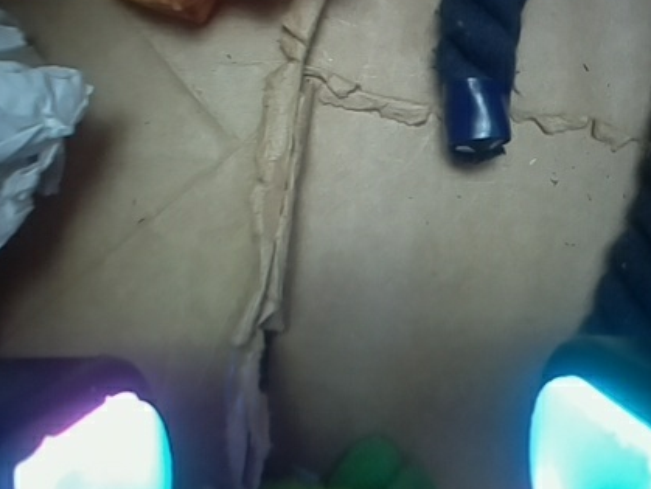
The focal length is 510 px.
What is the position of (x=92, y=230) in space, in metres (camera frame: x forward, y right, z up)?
(0.108, -0.049, 0.003)

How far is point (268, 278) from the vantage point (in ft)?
0.333

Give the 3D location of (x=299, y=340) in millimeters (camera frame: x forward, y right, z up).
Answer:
(110, -6, -20)

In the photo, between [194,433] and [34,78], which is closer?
[34,78]

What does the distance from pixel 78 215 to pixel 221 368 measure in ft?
0.145

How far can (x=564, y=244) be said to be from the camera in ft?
0.367

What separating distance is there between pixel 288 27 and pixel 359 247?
4.9cm

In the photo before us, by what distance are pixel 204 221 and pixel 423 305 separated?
50 millimetres

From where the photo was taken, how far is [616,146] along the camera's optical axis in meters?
0.110

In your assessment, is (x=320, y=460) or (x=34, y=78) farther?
(x=320, y=460)

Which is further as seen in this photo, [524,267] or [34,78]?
[524,267]

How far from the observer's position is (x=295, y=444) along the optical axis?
110 mm

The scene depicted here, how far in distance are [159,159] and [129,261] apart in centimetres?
2.2

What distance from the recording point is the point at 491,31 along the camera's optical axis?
96 mm

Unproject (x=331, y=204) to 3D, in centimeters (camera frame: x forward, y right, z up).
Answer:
(11.0, 0.1, 0.9)

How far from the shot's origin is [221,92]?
10.8 cm

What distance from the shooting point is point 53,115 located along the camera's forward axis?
0.269ft

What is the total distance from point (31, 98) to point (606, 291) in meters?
0.117

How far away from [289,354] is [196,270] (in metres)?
0.026

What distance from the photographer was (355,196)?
0.111 meters

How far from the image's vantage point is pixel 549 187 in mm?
112
